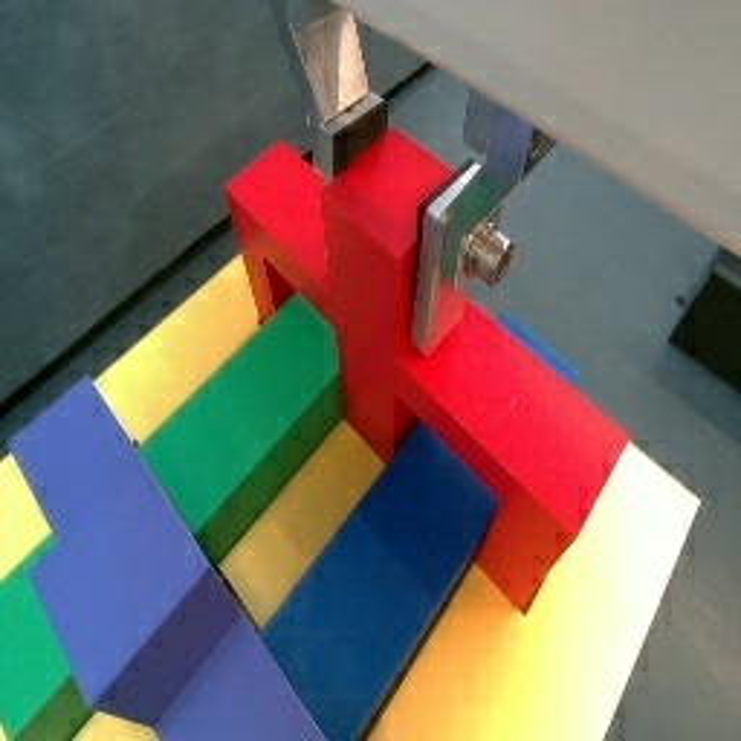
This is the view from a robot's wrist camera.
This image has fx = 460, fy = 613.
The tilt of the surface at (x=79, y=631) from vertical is 81 deg.
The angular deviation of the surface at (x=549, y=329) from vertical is 90 deg.
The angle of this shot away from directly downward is 36 deg.
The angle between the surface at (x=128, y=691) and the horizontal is 89 deg.
